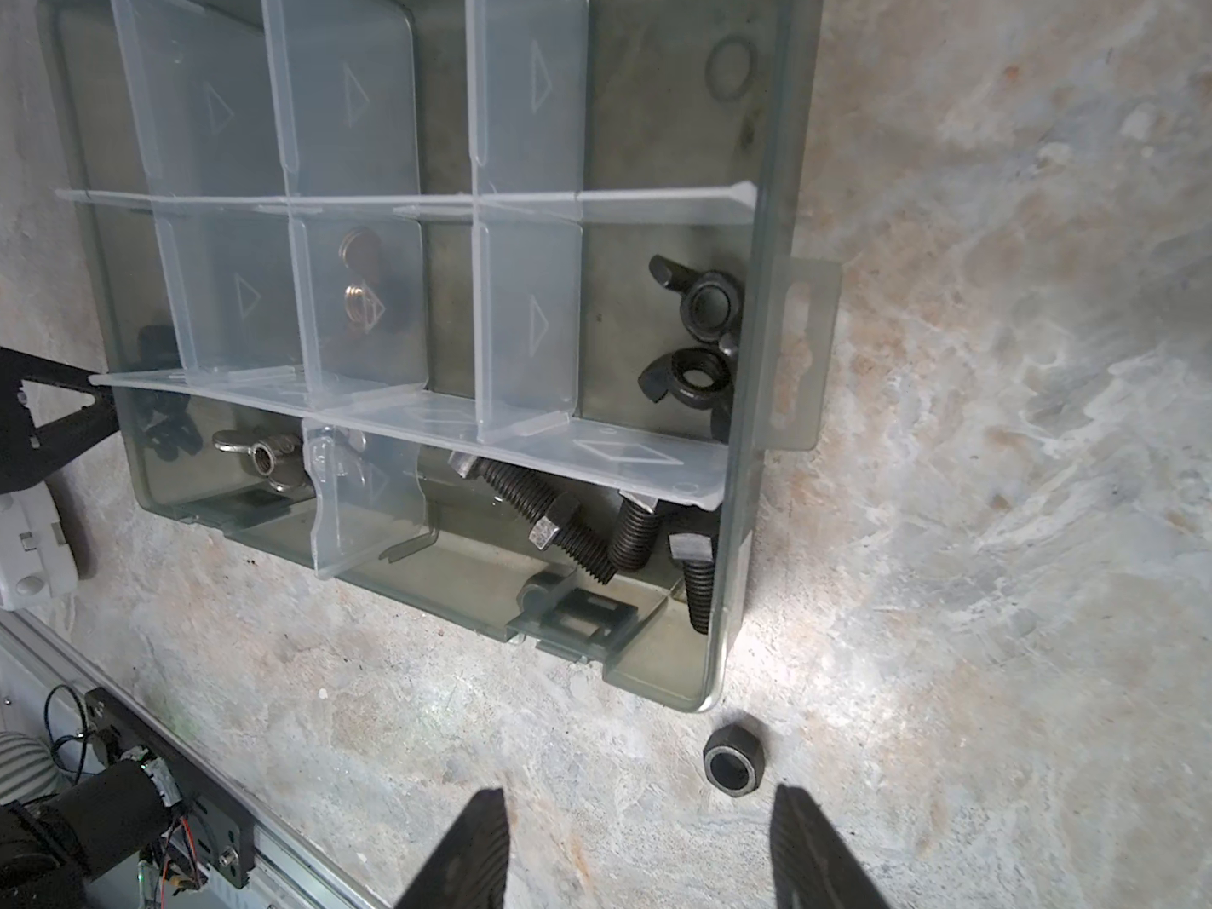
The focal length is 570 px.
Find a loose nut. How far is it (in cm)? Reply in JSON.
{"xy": [732, 763], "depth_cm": 21.9}
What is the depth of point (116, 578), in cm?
42.4
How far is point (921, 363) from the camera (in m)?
0.16
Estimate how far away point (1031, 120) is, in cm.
14.1
